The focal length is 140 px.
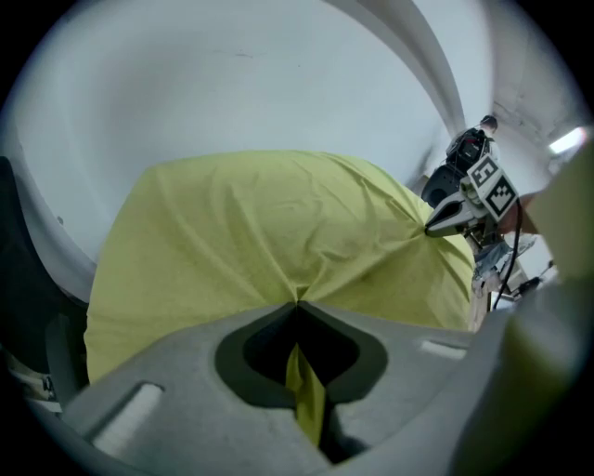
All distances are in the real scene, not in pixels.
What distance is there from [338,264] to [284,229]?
0.083 meters

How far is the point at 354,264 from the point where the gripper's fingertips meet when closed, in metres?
0.091

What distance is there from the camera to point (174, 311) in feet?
0.293

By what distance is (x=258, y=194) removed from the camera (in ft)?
0.733

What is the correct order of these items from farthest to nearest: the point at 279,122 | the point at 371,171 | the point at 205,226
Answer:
the point at 371,171 > the point at 279,122 > the point at 205,226

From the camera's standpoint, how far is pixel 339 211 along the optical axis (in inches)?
9.31

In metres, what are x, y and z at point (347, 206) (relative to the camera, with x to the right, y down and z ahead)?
(0.096, -0.055, 0.252)

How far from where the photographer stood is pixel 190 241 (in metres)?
0.139

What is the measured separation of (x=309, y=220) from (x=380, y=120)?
2.500 ft

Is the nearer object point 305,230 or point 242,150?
point 305,230

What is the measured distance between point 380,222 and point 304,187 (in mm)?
163

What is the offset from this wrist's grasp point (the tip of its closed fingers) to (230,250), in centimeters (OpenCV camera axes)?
(-8.2, -3.7, 3.9)

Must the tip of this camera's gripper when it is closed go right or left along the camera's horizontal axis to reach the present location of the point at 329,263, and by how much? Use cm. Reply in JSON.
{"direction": "right", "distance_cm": 3.1}

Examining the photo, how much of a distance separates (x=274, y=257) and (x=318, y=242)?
0.207 ft

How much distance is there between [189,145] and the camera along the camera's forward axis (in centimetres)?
32.0

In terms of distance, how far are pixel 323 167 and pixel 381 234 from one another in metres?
0.244

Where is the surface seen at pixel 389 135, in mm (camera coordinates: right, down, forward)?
(536, -584, 617)

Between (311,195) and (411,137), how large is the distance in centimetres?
108.8

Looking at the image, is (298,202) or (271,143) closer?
(298,202)

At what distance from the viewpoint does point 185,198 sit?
0.606 feet

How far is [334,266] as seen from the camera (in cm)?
16.4

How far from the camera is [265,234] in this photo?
0.173 m

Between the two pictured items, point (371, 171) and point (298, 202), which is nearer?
point (298, 202)

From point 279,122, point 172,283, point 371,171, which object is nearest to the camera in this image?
point 172,283

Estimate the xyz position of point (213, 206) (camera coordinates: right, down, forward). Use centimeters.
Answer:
(-12.0, -4.3, 18.4)

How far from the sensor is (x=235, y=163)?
29.3 cm
